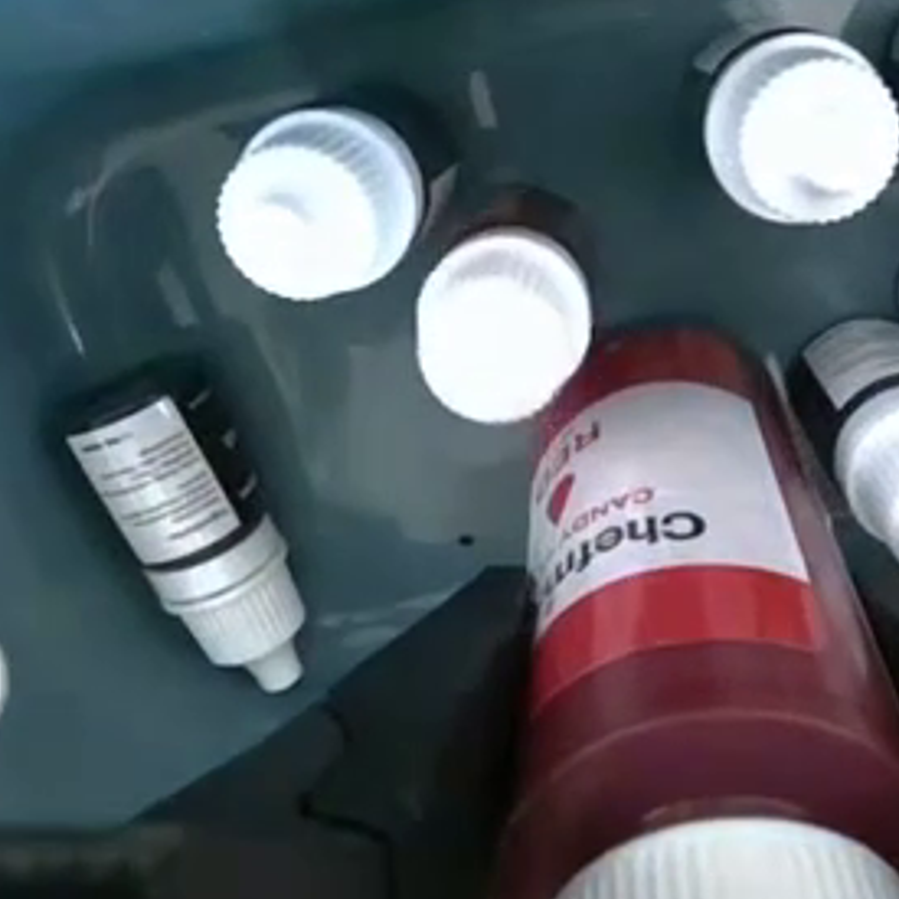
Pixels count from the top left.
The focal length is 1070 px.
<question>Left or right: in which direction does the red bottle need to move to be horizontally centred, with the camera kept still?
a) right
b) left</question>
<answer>b</answer>
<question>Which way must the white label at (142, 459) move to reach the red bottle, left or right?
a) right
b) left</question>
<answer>a</answer>
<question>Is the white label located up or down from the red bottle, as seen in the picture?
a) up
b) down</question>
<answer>a</answer>
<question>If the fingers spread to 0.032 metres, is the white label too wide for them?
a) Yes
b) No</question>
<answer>b</answer>
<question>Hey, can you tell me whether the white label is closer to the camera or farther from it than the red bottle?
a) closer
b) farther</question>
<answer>b</answer>
